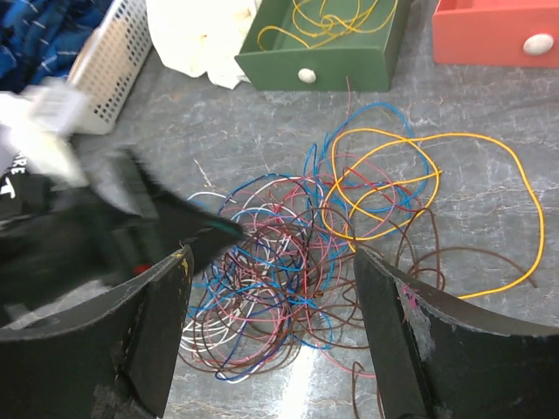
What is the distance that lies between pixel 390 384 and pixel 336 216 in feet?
0.867

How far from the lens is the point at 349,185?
370 millimetres

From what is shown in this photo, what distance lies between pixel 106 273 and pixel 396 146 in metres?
0.300

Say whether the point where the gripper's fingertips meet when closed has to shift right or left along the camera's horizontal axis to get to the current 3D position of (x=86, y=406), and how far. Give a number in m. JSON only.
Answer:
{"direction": "left", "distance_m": 0.037}

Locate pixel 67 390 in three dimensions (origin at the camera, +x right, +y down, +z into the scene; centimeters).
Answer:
(-3.8, 3.3, 6.1)

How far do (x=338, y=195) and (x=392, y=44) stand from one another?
176 mm

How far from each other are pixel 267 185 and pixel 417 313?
336mm

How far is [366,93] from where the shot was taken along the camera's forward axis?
1.325 ft

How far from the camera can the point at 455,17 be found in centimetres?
31.9

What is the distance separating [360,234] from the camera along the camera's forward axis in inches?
13.61

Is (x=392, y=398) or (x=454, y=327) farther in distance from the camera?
(x=392, y=398)

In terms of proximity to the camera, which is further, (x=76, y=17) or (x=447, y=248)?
(x=76, y=17)

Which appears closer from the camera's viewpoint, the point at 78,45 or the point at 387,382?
the point at 387,382

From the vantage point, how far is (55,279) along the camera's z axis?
210mm

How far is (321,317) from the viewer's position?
331 mm

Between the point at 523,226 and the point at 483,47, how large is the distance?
0.183 meters

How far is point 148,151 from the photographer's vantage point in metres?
0.523

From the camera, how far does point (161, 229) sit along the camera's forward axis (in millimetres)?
229

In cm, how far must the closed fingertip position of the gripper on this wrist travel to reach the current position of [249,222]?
25.6

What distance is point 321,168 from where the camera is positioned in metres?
0.391

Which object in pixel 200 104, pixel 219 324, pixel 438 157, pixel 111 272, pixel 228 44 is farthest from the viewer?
pixel 200 104

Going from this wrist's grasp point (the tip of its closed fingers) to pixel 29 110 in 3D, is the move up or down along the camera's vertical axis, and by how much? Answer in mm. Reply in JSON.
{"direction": "up", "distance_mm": 83}

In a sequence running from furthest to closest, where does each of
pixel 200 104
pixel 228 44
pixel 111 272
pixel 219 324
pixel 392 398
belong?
pixel 200 104 > pixel 228 44 > pixel 219 324 > pixel 111 272 > pixel 392 398

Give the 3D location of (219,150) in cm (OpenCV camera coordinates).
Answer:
(-7.9, -8.1, 46.4)

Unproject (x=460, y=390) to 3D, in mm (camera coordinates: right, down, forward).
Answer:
(35, 35, 66)

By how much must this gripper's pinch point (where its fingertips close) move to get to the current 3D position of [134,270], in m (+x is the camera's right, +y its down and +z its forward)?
(-0.097, 0.021, 0.085)

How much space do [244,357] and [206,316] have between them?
0.212ft
